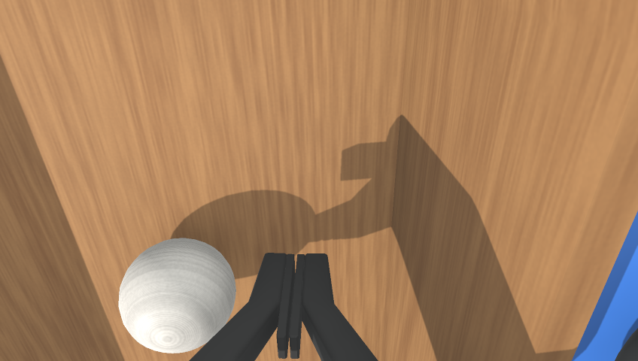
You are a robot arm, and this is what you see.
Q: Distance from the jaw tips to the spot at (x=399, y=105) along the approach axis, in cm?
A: I'd say 1.7 centimetres.
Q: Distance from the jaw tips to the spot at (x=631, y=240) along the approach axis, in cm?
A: I'd say 3.0 centimetres.
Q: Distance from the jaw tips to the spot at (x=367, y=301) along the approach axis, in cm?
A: I'd say 1.4 centimetres.
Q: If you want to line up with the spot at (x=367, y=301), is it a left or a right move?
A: Confirmed: right.
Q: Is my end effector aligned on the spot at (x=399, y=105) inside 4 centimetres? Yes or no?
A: no
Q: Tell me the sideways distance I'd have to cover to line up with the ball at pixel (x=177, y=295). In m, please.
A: Close to 0.032 metres to the left.
